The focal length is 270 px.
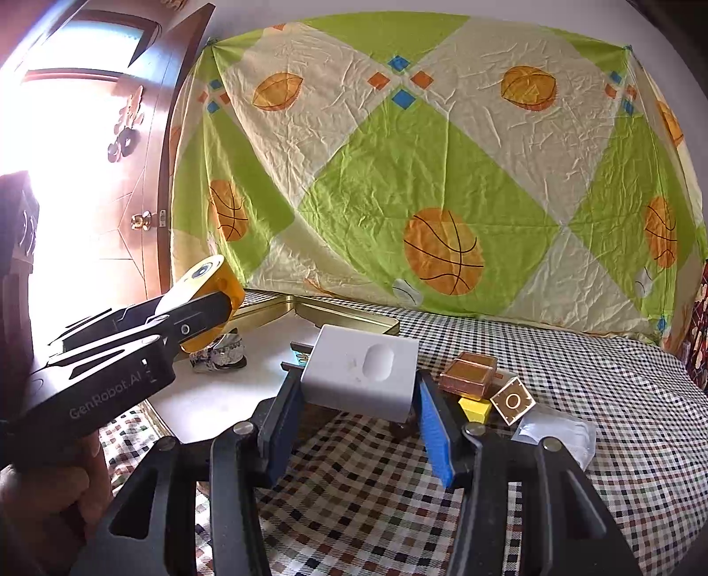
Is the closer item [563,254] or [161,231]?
[563,254]

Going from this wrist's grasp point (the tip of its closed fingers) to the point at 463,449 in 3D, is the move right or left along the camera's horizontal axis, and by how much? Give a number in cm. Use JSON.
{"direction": "right", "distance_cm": 3.0}

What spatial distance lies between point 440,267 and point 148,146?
97.4cm

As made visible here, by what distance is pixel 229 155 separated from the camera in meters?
0.553

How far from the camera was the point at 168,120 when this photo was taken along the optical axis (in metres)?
0.546

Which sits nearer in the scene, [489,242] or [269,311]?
[269,311]

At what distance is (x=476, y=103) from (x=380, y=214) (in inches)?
12.06

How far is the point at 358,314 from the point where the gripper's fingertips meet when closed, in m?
0.247

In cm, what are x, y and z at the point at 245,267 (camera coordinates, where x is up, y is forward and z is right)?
(8.9, 61.1, -26.9)

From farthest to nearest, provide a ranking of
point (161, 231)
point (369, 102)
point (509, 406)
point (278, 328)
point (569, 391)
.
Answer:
point (161, 231) → point (369, 102) → point (278, 328) → point (569, 391) → point (509, 406)

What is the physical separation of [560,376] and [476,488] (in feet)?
1.126

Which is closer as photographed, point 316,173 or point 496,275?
point 496,275

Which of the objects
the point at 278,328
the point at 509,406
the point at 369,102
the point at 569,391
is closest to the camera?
the point at 509,406

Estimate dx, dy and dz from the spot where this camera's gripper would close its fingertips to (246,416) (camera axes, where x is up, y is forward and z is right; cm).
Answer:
(-6.0, 7.9, -9.8)

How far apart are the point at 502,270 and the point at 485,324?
0.110 meters

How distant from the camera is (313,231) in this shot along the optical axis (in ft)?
1.836

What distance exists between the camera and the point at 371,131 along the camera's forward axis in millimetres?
451

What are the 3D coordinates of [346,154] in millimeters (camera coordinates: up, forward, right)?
(294, 476, -21)

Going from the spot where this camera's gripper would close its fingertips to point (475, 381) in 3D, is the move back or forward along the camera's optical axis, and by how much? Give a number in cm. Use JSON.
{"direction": "forward", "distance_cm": 7.9}

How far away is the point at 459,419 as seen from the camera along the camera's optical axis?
0.081 meters

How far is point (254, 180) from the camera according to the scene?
562 mm

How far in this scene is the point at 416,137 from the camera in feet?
1.415

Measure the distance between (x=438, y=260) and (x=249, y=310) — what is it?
335 millimetres

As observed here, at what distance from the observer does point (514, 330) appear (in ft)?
1.481

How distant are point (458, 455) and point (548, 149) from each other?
55.5 centimetres

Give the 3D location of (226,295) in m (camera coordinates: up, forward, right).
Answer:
(0.005, 0.144, -0.075)

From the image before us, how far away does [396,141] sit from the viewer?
443 millimetres
